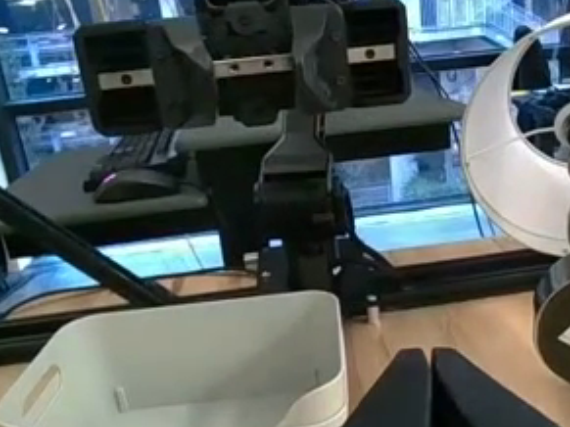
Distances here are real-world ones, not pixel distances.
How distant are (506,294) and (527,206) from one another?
0.111m

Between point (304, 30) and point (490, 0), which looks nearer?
point (304, 30)

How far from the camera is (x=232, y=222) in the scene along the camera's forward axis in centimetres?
95.4

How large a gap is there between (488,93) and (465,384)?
0.639 meters

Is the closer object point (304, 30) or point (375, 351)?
point (304, 30)

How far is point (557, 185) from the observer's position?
2.228 feet

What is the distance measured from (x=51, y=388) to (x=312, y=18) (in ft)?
0.915

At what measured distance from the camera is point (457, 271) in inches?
26.39

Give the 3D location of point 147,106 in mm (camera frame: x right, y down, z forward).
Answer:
(-79, -62, 395)

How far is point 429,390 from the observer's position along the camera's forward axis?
0.083 m

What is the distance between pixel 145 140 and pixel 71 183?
19.3 cm

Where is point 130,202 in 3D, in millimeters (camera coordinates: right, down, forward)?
(-220, -13, 968)

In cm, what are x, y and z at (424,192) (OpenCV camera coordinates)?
(78.0, -11.3, 349.5)

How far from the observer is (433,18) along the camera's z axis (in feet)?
11.253

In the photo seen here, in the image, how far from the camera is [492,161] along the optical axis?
694 millimetres

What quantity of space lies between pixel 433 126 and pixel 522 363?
51.3cm

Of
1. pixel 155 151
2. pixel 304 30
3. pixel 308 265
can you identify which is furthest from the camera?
pixel 155 151

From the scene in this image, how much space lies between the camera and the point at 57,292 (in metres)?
0.788

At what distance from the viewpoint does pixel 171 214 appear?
95.1 cm

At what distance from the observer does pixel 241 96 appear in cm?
38.9

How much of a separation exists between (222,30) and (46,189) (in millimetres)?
819

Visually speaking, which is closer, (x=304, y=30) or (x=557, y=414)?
(x=304, y=30)

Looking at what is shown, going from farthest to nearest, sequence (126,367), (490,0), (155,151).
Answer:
(490,0) → (155,151) → (126,367)
